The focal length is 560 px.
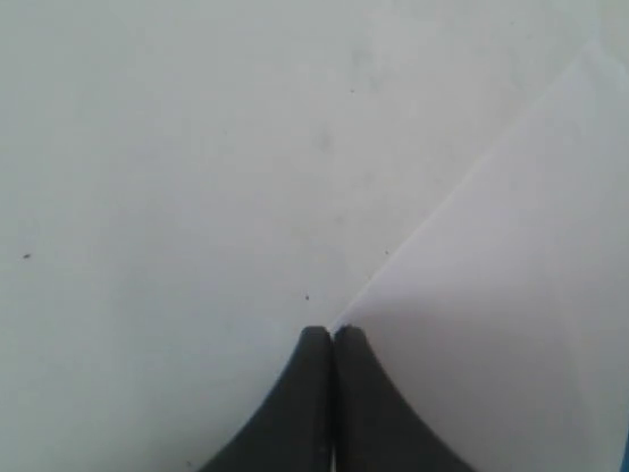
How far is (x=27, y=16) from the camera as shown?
118 mm

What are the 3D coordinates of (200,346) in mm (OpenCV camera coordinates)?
(-24, 23, 117)

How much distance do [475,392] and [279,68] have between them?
9.7cm

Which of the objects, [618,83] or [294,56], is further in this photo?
[618,83]

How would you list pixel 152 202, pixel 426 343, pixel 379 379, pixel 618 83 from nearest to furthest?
pixel 379 379, pixel 152 202, pixel 426 343, pixel 618 83

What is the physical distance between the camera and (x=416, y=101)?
15.9 cm

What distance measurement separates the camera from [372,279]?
5.47 inches

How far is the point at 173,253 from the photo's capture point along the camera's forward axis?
4.68 inches

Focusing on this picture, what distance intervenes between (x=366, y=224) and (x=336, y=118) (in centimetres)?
2.9

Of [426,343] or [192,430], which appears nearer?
[192,430]

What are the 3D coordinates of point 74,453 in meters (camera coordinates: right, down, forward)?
(-0.043, 0.039, 0.103)

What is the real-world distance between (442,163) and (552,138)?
1.89 inches

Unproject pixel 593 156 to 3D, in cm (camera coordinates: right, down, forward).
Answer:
(9.4, -2.7, 18.7)

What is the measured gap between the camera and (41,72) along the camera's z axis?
117 mm

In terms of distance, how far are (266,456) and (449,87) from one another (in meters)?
0.127

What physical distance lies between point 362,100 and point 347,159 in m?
0.019

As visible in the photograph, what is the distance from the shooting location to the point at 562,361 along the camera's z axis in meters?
0.159

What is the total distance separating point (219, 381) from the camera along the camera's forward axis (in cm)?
11.7

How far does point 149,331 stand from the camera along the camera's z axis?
0.372 ft

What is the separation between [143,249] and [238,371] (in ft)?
0.106

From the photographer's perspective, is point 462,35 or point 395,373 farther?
point 462,35

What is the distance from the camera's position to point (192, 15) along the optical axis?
0.442ft

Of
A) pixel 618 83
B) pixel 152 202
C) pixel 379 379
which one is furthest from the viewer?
pixel 618 83
